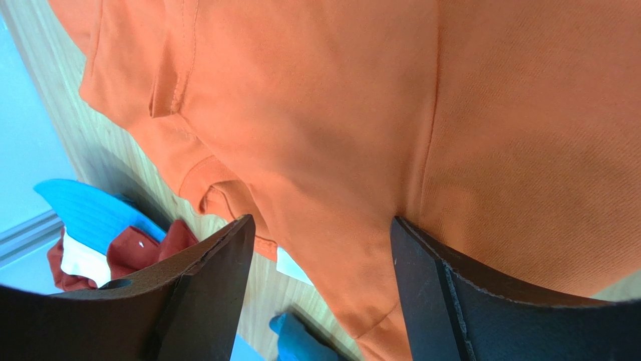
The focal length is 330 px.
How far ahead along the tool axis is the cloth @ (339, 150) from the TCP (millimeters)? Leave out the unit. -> 22
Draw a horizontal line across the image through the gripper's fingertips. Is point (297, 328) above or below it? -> below
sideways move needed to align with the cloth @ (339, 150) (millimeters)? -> 7 right
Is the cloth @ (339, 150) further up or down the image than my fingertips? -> up
